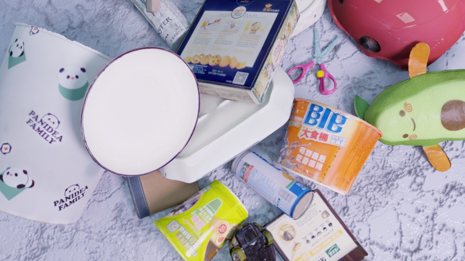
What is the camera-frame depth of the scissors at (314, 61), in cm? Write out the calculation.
Edges: (314, 28), (328, 94)
Actual span parallel to the image plane: about 12.4 cm
Span in pixels = sqrt((328 - 314)^2 + (94 - 28)^2) = 67 px
Focal length: about 420 px
Distance = focal length * actual span / span in pixels = 420 * 12.4 / 67 = 77.7 cm
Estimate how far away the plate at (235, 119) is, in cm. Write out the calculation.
Edges: (160, 169), (293, 85)
Actual span parallel to the image plane: about 26.0 cm
Span in pixels = sqrt((293 - 160)^2 + (169 - 85)^2) = 157 px
Distance = focal length * actual span / span in pixels = 420 * 26.0 / 157 = 69.6 cm
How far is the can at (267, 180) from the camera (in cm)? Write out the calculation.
Edges: (235, 157), (307, 208)
Actual span parallel to the image plane: about 14.2 cm
Span in pixels = sqrt((307 - 235)^2 + (208 - 157)^2) = 88 px
Distance = focal length * actual span / span in pixels = 420 * 14.2 / 88 = 67.8 cm
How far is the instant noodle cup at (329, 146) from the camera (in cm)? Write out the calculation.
Edges: (286, 127), (365, 161)
Actual span parallel to the image plane: about 13.7 cm
Span in pixels = sqrt((365 - 286)^2 + (161 - 127)^2) = 86 px
Distance = focal length * actual span / span in pixels = 420 * 13.7 / 86 = 66.9 cm
